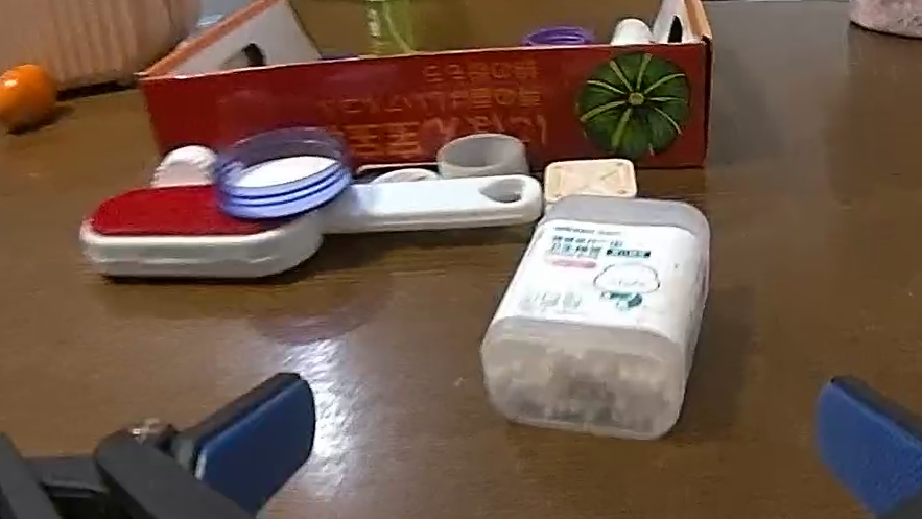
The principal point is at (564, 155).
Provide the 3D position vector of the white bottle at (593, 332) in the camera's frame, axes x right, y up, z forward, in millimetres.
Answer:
(8, -42, 233)
